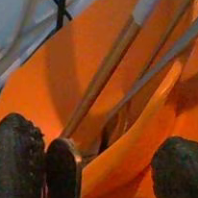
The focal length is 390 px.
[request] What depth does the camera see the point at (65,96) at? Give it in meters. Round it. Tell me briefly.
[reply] The point at (65,96) sits 0.29 metres from the camera.
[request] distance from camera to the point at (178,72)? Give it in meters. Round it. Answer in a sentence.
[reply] The distance between the camera and the point at (178,72) comes out to 0.15 metres.
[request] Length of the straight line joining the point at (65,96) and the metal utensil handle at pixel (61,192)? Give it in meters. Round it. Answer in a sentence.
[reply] The straight-line distance between the point at (65,96) and the metal utensil handle at pixel (61,192) is 0.20 metres.
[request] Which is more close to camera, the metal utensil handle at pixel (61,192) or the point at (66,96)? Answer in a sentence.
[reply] Checking the metal utensil handle at pixel (61,192) against the point at (66,96), the one with less depth is the metal utensil handle at pixel (61,192).
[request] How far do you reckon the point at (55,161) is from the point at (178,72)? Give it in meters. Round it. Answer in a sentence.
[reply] The point at (55,161) and the point at (178,72) are 0.07 metres apart.
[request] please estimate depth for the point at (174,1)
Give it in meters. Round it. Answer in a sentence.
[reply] Relative to the camera, the point at (174,1) sits at a depth of 0.20 metres.
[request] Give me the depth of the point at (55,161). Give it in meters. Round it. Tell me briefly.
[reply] The point at (55,161) is at a depth of 0.09 metres.
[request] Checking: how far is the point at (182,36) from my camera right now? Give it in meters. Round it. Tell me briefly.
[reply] The point at (182,36) is at a depth of 0.15 metres.
